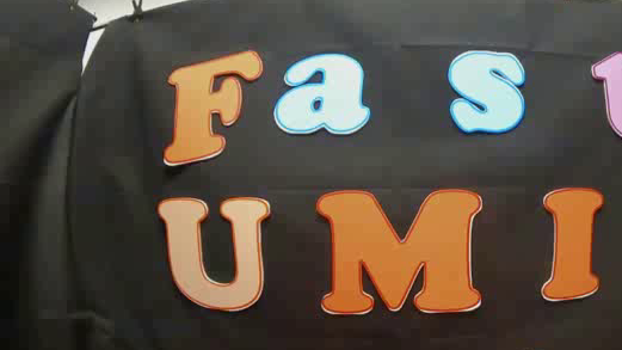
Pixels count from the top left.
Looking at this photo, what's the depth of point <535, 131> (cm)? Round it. 85cm.
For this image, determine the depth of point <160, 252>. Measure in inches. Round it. 38in.
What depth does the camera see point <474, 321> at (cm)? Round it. 77cm.
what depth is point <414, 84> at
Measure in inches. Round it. 37in.
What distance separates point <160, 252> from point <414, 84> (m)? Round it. 0.82m.
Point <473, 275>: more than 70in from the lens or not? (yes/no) No.
